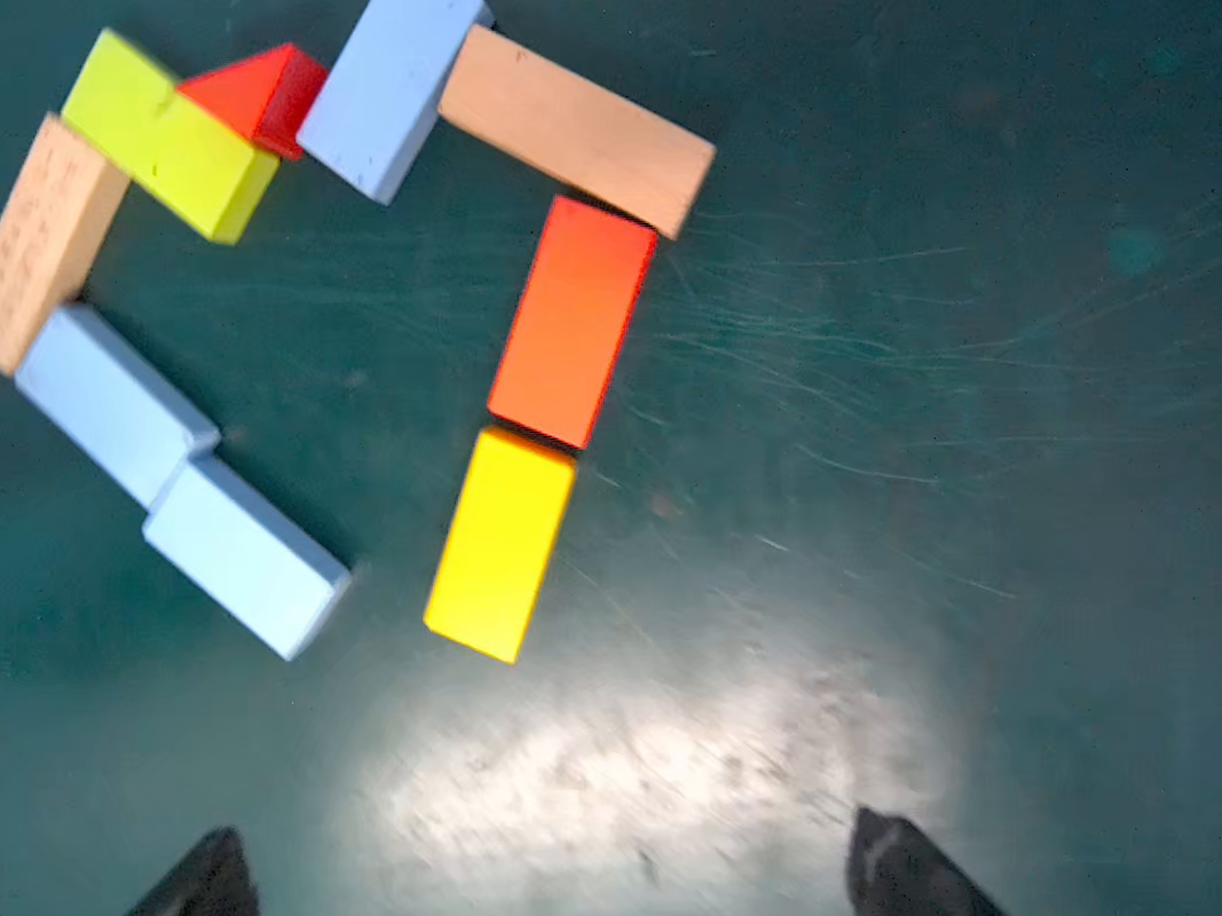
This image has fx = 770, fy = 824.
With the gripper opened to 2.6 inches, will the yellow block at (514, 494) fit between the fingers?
yes

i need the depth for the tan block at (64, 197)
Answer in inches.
9.4

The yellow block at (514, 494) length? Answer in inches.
2.3

